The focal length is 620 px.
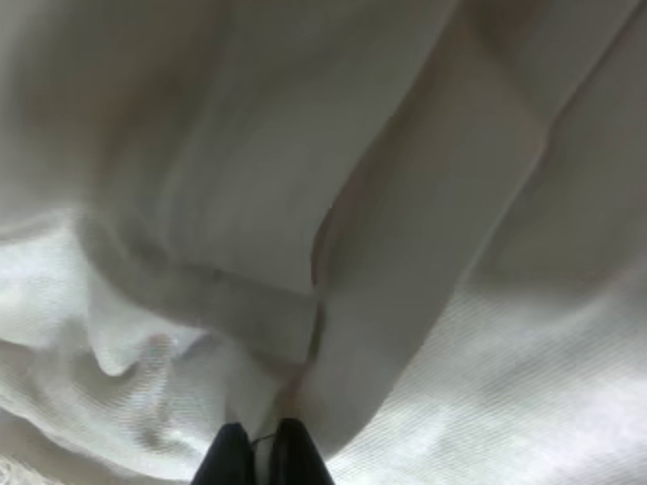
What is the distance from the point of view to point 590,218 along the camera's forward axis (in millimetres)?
74

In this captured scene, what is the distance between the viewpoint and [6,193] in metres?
0.090

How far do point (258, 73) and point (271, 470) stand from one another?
53 mm

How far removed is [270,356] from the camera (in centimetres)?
9.2

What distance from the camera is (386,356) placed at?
8.9 centimetres

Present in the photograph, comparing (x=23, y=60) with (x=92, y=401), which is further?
(x=92, y=401)

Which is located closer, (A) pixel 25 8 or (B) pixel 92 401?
(A) pixel 25 8

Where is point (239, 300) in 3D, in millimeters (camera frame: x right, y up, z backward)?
(-12, -8, -90)

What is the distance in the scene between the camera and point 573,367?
0.273 ft

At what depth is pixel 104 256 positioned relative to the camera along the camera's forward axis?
0.299ft

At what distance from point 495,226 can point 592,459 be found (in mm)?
38

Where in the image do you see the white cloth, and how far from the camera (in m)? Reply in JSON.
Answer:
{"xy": [235, 287], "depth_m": 0.089}

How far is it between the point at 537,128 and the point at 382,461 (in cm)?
5.9

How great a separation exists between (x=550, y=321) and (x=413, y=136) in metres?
0.029

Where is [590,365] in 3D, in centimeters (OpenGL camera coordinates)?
(3.4, -1.6, -8.2)

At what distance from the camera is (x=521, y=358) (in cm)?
8.5

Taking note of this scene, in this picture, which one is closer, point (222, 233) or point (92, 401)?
point (222, 233)

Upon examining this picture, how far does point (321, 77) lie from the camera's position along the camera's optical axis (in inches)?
2.91
